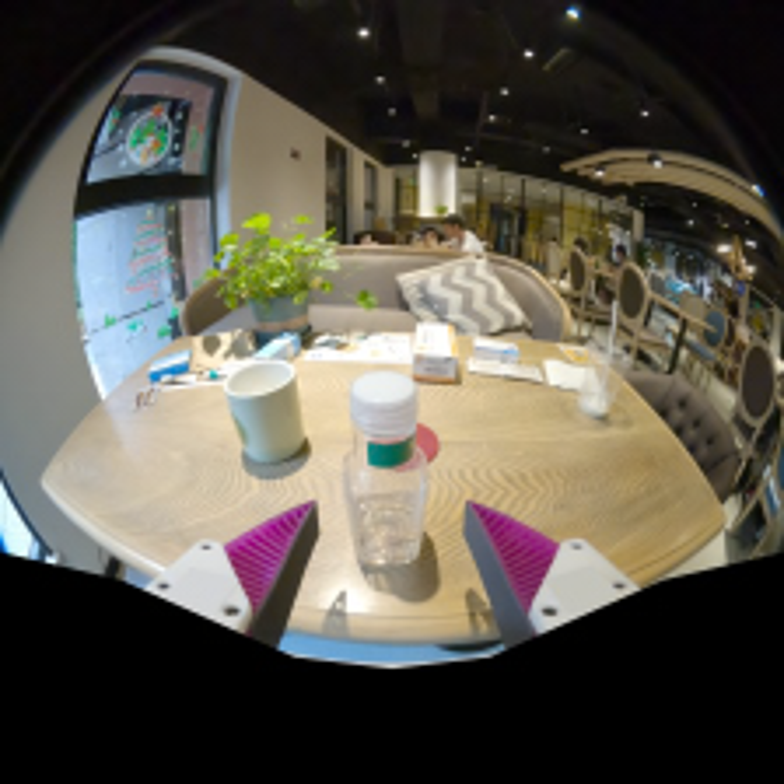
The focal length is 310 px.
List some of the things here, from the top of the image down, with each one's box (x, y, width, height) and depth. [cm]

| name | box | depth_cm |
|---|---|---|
| white cylindrical lamp | [416, 150, 42, 67] | 421.4 |
| green potted plant | [203, 214, 175, 122] | 53.1 |
| beige sofa | [182, 245, 388, 98] | 151.3 |
| chevron patterned pillow | [416, 259, 116, 77] | 127.6 |
| white tissue box | [413, 322, 45, 60] | 48.7 |
| white ceramic cup | [224, 360, 80, 102] | 29.2 |
| clear plastic bottle | [343, 371, 84, 196] | 18.6 |
| red round coaster | [416, 424, 25, 38] | 38.5 |

